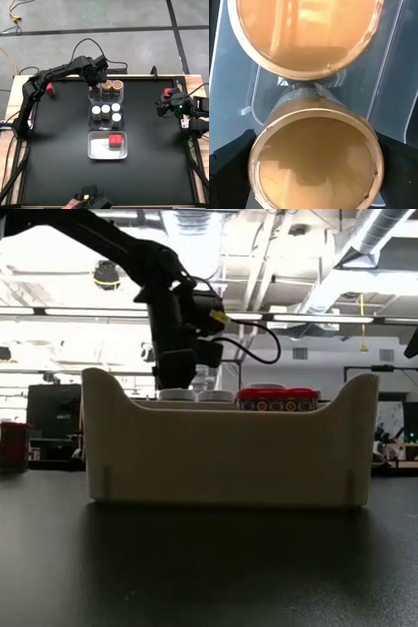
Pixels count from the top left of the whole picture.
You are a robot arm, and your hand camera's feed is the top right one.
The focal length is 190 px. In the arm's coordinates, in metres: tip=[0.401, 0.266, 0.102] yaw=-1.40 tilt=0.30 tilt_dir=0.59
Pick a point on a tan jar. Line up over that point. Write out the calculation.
Tan jar: at (315, 156)
Where the gripper would land: (309, 138)
Offset right in the picture ≈ 0.003 m
Offset up in the picture ≈ 0.000 m
Picture right, in the arm's axes = (cos(yaw), sin(yaw)) = (cos(-1.40), sin(-1.40)) = (0.170, -0.985)
Picture up, in the arm's axes = (-sin(yaw), cos(yaw)) = (0.985, 0.170)
Move = offset right × picture right + offset up × picture up = 0.003 × (0.170, -0.985) + 0.000 × (0.985, 0.170) = (0.001, -0.003) m
New position = tip + move = (0.401, 0.266) + (0.001, -0.003) = (0.402, 0.263) m
Length of the move = √(0.001² + (-0.003)²) = 0.003 m
Lined up before the move (within 0.02 m)? 0.003 < 0.02, so yes
